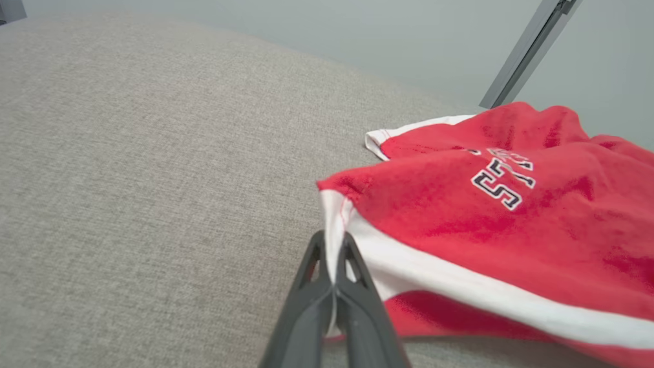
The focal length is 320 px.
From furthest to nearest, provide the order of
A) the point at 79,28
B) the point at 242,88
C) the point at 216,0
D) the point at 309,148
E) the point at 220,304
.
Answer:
the point at 216,0
the point at 79,28
the point at 242,88
the point at 309,148
the point at 220,304

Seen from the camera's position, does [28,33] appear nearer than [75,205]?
No

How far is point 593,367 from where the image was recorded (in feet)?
0.45

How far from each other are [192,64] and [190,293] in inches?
8.33

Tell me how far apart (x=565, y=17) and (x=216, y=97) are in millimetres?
653

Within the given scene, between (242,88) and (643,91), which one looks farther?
(643,91)

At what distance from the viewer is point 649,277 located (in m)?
0.15

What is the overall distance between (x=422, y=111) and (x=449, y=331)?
22.8 cm

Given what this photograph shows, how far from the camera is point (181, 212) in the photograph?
0.500 ft

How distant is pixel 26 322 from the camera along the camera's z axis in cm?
10.6

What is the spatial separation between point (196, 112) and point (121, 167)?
0.07 m

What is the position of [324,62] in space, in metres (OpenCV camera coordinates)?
(-0.002, -0.131, 0.358)

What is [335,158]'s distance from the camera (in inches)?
8.31

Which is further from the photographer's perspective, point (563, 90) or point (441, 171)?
point (563, 90)

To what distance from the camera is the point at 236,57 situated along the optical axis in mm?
307

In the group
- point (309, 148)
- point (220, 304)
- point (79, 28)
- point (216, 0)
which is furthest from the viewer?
point (216, 0)

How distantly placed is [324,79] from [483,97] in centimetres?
48.2

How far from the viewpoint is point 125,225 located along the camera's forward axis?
0.464 feet

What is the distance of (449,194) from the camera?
143 mm

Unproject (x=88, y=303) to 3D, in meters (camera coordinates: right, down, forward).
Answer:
(-0.089, 0.044, 0.115)

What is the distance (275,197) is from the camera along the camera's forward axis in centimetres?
17.2

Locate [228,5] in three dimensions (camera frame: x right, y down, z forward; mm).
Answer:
(-178, -324, 613)

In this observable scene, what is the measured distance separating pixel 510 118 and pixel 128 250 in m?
0.27
